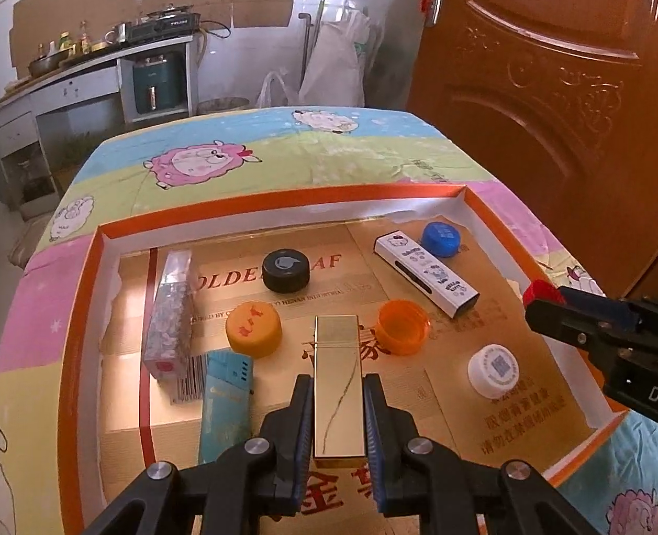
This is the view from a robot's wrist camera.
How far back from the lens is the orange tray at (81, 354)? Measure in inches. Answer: 5.1 in
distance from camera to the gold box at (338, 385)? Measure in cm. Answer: 10.8 cm
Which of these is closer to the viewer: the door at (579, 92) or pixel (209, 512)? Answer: pixel (209, 512)
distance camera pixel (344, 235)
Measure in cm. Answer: 24.0 cm
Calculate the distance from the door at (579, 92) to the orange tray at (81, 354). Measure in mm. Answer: 739 mm
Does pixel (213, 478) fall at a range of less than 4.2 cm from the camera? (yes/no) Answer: no
